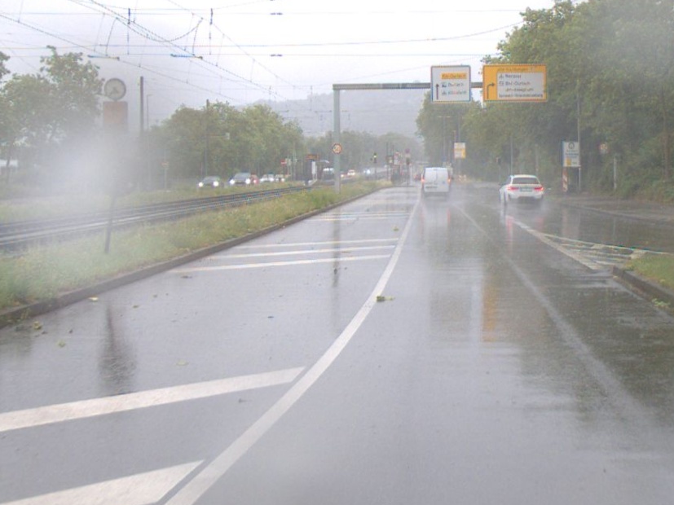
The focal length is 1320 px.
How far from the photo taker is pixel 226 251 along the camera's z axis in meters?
26.0

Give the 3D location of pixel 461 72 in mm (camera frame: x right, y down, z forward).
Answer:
(6954, -9576, 73198)

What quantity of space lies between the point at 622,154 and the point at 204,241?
167ft

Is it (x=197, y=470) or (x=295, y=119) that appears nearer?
(x=197, y=470)

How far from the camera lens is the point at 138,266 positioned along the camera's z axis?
19544mm

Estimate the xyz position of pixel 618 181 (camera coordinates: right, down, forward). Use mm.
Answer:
(15795, -3770, 72658)

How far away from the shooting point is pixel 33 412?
8.81 meters

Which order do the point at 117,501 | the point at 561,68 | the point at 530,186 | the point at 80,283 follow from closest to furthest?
the point at 117,501 → the point at 80,283 → the point at 530,186 → the point at 561,68

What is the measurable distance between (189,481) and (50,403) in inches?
109

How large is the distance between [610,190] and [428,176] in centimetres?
1074

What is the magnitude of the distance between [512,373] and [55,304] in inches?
2376

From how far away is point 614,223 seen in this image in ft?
239

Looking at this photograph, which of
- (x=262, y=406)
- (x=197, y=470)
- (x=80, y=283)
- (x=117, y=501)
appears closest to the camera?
(x=117, y=501)

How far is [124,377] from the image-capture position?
399 inches

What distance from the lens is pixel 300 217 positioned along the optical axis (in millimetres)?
41486

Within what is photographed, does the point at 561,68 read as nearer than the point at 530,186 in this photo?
No

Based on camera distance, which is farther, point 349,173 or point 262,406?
point 349,173

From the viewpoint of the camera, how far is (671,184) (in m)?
59.3

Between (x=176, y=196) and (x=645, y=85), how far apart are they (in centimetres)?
2498

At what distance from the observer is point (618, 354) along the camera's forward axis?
72.6 metres

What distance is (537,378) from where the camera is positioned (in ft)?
241

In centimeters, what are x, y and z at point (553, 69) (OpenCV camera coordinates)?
(1207, -976, 7253)

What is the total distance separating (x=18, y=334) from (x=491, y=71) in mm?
61888
